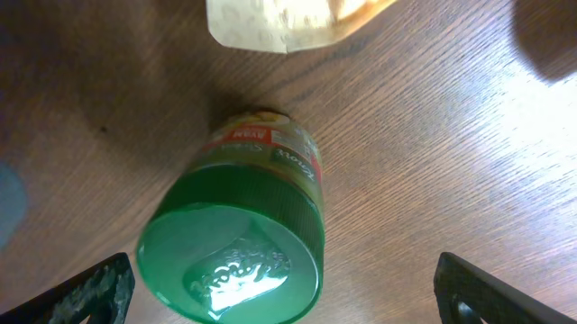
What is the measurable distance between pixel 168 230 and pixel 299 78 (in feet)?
0.315

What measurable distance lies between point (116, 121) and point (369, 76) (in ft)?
0.473

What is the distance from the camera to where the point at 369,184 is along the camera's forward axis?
0.575ft

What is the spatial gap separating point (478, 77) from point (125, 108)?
0.611 ft

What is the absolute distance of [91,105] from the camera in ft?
0.548

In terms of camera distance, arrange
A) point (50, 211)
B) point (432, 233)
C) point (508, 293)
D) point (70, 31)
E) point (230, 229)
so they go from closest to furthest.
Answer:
point (508, 293) → point (230, 229) → point (70, 31) → point (432, 233) → point (50, 211)

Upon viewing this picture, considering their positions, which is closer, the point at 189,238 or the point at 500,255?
the point at 189,238

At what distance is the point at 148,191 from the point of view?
0.636 feet

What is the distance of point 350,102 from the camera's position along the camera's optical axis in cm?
15.2

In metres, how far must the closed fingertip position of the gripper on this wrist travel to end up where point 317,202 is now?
0.028

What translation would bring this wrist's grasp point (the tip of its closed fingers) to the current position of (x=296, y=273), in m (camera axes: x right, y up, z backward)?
(0.004, -0.002, -0.001)

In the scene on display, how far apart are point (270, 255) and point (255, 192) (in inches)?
0.83

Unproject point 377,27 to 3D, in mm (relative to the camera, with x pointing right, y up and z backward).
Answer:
(42, 62, -134)

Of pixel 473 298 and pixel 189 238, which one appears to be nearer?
pixel 473 298

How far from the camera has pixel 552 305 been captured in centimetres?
21.3

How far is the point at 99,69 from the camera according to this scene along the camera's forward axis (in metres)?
0.156

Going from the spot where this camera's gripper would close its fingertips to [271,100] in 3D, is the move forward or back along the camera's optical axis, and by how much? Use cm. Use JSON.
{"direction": "forward", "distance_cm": 6.1}

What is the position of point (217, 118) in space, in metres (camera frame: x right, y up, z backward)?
(-0.038, 0.024, -0.164)

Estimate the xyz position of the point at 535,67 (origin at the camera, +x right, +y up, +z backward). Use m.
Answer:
(0.117, 0.044, -0.135)

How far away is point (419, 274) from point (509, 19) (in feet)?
0.542

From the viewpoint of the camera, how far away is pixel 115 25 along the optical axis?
0.144 metres

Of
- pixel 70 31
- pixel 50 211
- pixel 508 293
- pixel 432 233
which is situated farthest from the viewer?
pixel 50 211

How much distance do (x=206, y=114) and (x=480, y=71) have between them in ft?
0.461

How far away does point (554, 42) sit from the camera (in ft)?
0.426

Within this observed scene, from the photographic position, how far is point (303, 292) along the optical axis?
0.328 feet

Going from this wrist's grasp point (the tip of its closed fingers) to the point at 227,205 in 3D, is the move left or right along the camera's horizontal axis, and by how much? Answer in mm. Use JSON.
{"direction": "left", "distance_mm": 17}

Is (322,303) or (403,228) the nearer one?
(403,228)
